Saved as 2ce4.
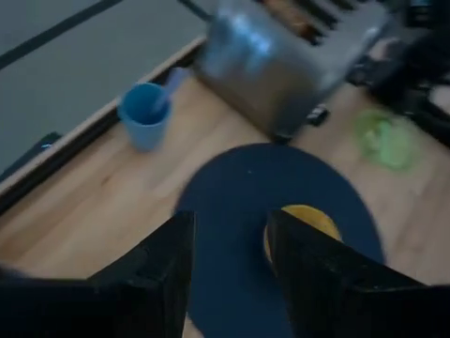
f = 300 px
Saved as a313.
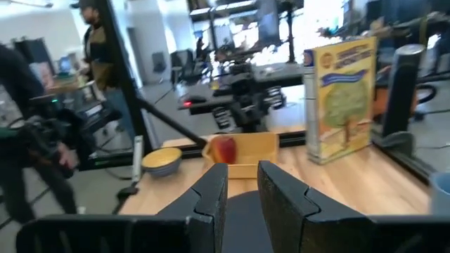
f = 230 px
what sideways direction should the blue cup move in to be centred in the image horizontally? left
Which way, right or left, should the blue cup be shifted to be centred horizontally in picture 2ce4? right
